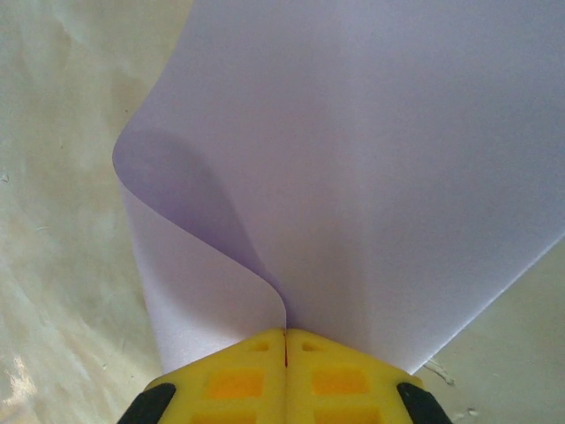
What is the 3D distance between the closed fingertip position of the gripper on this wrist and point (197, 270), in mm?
34

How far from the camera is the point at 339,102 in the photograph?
0.08 metres

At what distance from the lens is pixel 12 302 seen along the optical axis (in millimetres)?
170

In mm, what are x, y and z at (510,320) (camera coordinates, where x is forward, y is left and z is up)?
(67, -45, -20)

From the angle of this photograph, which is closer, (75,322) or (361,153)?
(361,153)

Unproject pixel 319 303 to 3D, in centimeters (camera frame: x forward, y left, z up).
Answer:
(8.8, -0.9, -2.2)

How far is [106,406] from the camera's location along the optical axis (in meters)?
0.14

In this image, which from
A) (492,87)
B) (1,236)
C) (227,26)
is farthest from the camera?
(1,236)

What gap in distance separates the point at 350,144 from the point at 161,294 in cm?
7.8

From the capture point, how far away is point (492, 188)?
2.65 inches

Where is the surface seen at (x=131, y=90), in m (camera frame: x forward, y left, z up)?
(0.107, 0.047, 0.039)

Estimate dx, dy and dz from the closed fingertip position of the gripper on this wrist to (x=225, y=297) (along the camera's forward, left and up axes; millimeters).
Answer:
(6, 17, 12)

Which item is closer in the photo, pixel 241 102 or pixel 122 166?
pixel 241 102

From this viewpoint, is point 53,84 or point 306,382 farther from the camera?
point 53,84

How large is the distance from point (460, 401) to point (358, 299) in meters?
0.03

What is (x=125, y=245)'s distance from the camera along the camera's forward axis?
0.395ft

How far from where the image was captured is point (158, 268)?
4.41 inches

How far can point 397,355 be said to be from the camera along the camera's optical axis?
8.0 cm

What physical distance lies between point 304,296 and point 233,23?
0.233ft

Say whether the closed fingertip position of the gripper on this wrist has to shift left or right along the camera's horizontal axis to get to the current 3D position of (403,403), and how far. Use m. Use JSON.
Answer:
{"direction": "right", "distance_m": 0.020}

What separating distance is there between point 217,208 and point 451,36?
0.07m

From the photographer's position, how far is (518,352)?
6.8cm

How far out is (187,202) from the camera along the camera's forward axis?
10.2cm

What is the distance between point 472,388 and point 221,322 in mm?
66

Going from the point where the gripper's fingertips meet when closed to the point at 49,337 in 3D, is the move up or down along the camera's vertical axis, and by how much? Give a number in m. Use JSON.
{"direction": "down", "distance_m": 0.021}

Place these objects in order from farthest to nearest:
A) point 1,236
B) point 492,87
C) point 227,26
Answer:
point 1,236 → point 227,26 → point 492,87

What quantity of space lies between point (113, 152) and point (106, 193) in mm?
16
